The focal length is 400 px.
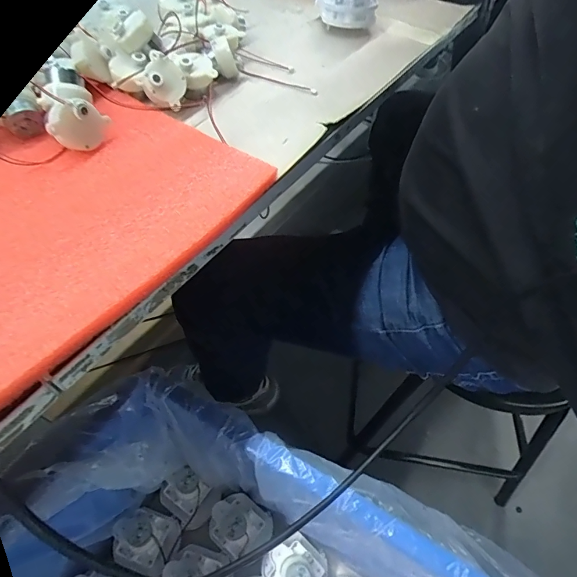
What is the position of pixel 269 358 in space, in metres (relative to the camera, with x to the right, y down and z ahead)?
(-0.041, 0.152, 0.868)

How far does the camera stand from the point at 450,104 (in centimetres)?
36.2

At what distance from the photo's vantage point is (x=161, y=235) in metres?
0.225

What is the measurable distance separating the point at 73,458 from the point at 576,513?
3.141 feet

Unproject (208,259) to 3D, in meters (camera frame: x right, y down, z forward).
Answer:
(-0.051, -0.019, 0.251)

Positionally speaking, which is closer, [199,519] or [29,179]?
[29,179]

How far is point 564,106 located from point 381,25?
0.934ft

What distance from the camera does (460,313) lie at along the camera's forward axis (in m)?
0.416

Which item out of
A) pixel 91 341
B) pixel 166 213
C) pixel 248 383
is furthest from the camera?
pixel 248 383

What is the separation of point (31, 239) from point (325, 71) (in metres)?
0.298

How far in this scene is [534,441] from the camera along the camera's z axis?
0.659 meters

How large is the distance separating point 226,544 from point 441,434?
0.628 meters

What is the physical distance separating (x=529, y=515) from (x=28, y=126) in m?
1.042

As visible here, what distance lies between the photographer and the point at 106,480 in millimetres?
333

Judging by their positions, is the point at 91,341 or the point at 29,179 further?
the point at 29,179

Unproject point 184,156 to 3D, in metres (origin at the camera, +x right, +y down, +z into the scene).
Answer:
(-0.071, -0.090, 0.271)

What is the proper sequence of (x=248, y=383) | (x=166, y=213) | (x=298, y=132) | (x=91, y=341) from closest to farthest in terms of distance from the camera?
(x=91, y=341) → (x=166, y=213) → (x=298, y=132) → (x=248, y=383)

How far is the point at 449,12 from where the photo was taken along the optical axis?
1.691 ft

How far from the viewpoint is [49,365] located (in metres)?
0.181

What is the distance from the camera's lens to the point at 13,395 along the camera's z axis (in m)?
0.174

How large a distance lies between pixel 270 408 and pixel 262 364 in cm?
10.5

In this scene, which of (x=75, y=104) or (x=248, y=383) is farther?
(x=248, y=383)

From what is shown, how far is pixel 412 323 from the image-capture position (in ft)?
1.393
